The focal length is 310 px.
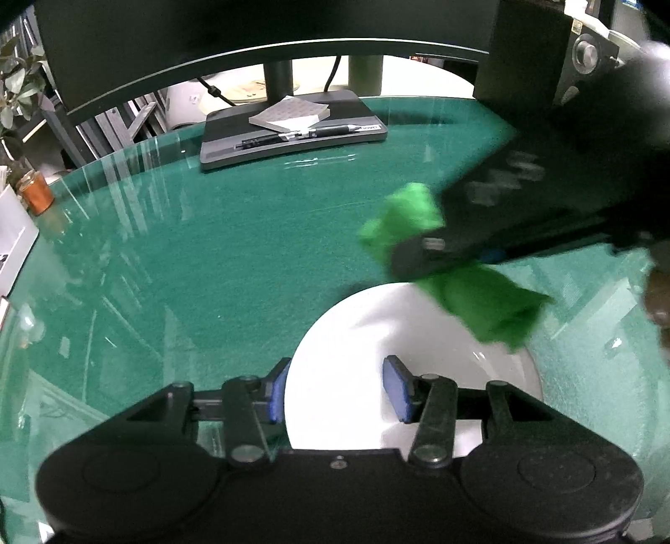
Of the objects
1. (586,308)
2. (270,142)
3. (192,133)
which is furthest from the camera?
(192,133)

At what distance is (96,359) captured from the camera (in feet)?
0.572

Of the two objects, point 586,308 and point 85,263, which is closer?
point 586,308

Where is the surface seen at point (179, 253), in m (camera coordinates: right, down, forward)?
(-0.134, -0.030, 0.233)

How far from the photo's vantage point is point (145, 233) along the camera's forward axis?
25.0 cm

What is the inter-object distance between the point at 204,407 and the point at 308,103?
38.4cm

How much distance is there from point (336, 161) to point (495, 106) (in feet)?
1.157

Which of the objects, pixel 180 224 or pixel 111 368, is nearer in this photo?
pixel 111 368

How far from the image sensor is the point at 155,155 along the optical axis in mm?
343

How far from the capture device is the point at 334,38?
0.250m

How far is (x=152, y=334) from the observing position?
7.42 inches

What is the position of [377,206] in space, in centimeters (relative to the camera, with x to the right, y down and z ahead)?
(3.2, -7.2, 26.3)

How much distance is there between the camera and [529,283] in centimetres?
21.3

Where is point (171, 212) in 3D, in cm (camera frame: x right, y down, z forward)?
(-16.5, -7.5, 26.6)

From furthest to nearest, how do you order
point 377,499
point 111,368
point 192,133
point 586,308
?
point 192,133, point 586,308, point 111,368, point 377,499

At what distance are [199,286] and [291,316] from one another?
0.251ft

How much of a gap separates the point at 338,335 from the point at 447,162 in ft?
0.875

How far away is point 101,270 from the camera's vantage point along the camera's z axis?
22.4 centimetres

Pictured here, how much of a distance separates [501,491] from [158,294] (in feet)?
0.784

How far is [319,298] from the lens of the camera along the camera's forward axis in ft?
0.678

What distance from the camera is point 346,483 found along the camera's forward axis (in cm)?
5.2

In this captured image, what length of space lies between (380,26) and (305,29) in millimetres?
82
